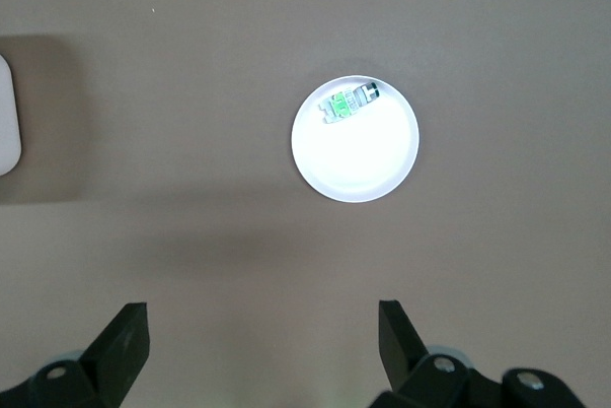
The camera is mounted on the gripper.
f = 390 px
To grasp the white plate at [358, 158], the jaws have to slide right.
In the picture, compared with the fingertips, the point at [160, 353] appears lower.
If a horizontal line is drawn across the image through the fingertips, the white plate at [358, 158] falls above it.
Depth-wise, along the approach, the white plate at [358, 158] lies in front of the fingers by 42.8 centimetres.
